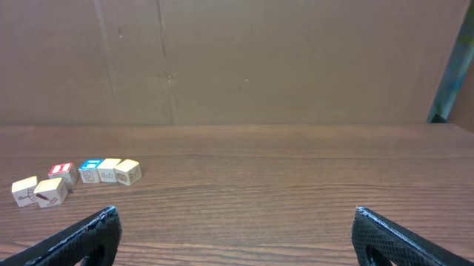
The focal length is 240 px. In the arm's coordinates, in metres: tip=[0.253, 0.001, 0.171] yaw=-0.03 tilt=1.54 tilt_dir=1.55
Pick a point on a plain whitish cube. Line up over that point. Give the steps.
Plain whitish cube: pixel (106, 167)
Spot straight below the gripper: below the picture
Offset right in the picture ≈ -0.226 m
Offset up in the picture ≈ 0.268 m
Picture right, in the arm's axes = (cos(yaw), sin(yaw)) = (cos(-0.03), sin(-0.03)) = (1.000, -0.030)
Picture up, in the arm's axes = (-sin(yaw), cos(yaw)) = (0.030, 1.000)
Move = offset right × picture right + offset up × picture up = -0.226 × (1.000, -0.030) + 0.268 × (0.030, 1.000) = (-0.218, 0.275) m
Goal = tip + move = (0.253, 0.001) + (-0.218, 0.275) = (0.035, 0.276) m
Length of the move = √((-0.218)² + 0.275²) = 0.351 m
Lined up before moving (within 0.02 m)? 0.351 ≥ 0.02, so no
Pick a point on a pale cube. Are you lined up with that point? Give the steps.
Pale cube: pixel (63, 170)
Spot straight below the gripper: below the picture
Offset right in the picture ≈ -0.295 m
Offset up in the picture ≈ 0.258 m
Picture right, in the arm's axes = (cos(yaw), sin(yaw)) = (cos(-0.03), sin(-0.03)) = (1.000, -0.030)
Picture up, in the arm's axes = (-sin(yaw), cos(yaw)) = (0.030, 1.000)
Move = offset right × picture right + offset up × picture up = -0.295 × (1.000, -0.030) + 0.258 × (0.030, 1.000) = (-0.287, 0.267) m
Goal = tip + move = (0.253, 0.001) + (-0.287, 0.267) = (-0.034, 0.268) m
Length of the move = √((-0.287)² + 0.267²) = 0.392 m
Lined up (within 0.02 m)? 0.392 ≥ 0.02, so no
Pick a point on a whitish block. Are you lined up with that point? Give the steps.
Whitish block: pixel (24, 187)
Spot straight below the gripper: below the picture
Offset right in the picture ≈ -0.327 m
Offset up in the picture ≈ 0.214 m
Picture right, in the arm's axes = (cos(yaw), sin(yaw)) = (cos(-0.03), sin(-0.03)) = (1.000, -0.030)
Picture up, in the arm's axes = (-sin(yaw), cos(yaw)) = (0.030, 1.000)
Move = offset right × picture right + offset up × picture up = -0.327 × (1.000, -0.030) + 0.214 × (0.030, 1.000) = (-0.321, 0.224) m
Goal = tip + move = (0.253, 0.001) + (-0.321, 0.224) = (-0.068, 0.225) m
Length of the move = √((-0.321)² + 0.224²) = 0.391 m
Lined up (within 0.02 m)? 0.391 ≥ 0.02, so no
